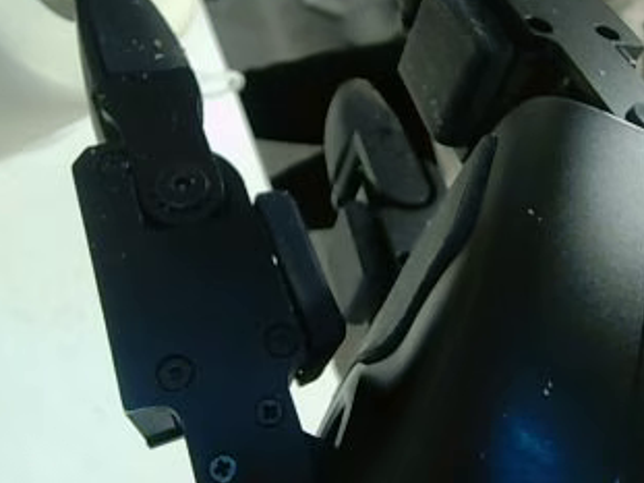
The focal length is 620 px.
Estimate the camera's range to point (139, 363). [millimeters] 72
I need to know which of point (34, 469) and point (568, 183) is farther from the camera. point (34, 469)
What's the range from the camera to point (162, 220)? [millimeters] 78
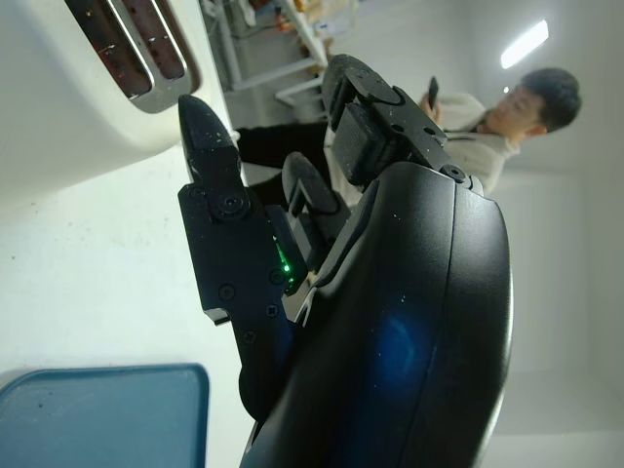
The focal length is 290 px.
Estimate the camera's range to point (393, 69). [millimeters] 2751
I need to know which of point (168, 98) and point (252, 47) is farther from the camera. point (252, 47)
What's the range from the camera to point (610, 427)? [millimeters] 2414
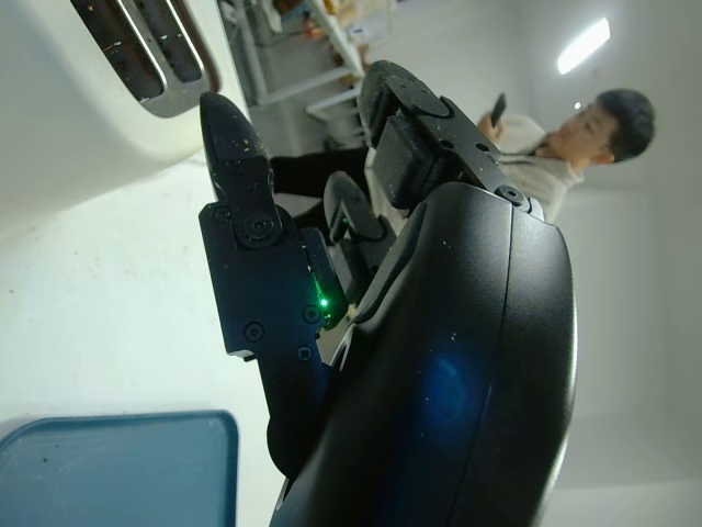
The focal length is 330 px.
Estimate the camera's range to point (183, 253). [millimeters] 369
I need to know which of point (25, 124) and point (677, 261) is farther from the camera. point (677, 261)
What's the range from the camera to point (149, 187)? [millimeters] 347
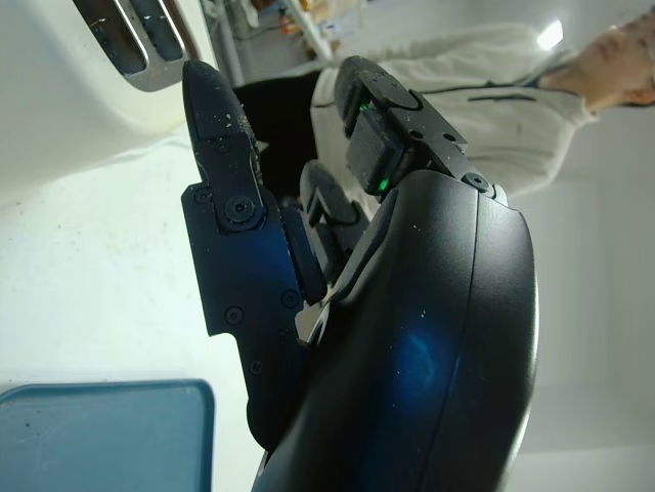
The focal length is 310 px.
Estimate the camera's range to point (159, 353). [millimeters] 316
I need to know which of point (270, 234) and point (146, 453) is farther from the camera. point (146, 453)
What's the range from the camera to point (107, 218)? [millimeters] 298
